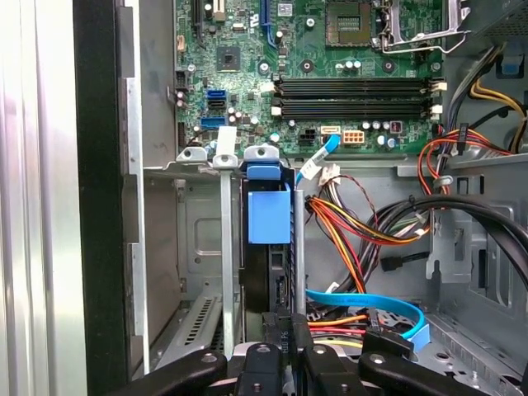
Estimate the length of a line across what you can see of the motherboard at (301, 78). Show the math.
Physical span ≈ 23.6 cm
Opposite edges: (176, 78), (439, 78)
Span in the image = 439 − 176 = 263 px
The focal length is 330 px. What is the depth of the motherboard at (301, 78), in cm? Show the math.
Depth = focal length × physical span / span in the image = 330 × 23.6 / 263 = 29.6 cm
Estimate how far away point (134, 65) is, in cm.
14.9
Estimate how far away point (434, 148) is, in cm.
28.3
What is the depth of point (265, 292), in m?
0.17
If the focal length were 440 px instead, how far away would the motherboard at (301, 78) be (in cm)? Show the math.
Depth = focal length × physical span / span in the image = 440 × 23.6 / 263 = 39.5 cm
